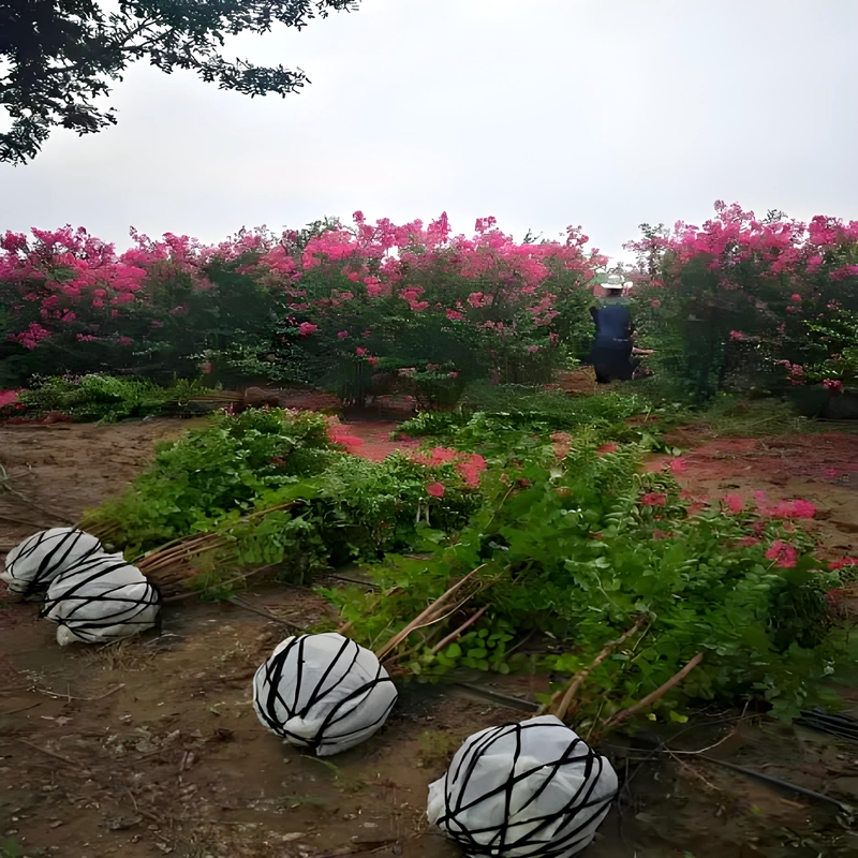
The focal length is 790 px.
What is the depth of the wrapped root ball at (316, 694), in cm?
166.2
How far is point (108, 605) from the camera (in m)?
2.20
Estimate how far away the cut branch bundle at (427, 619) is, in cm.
194.2
